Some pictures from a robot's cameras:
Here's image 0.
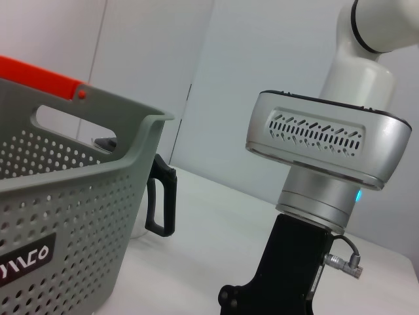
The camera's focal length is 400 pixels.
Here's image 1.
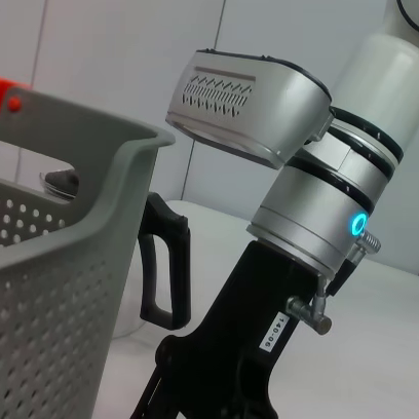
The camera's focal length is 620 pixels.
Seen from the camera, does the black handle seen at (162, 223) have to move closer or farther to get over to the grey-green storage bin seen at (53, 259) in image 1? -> closer
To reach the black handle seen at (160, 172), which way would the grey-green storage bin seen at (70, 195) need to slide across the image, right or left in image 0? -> right
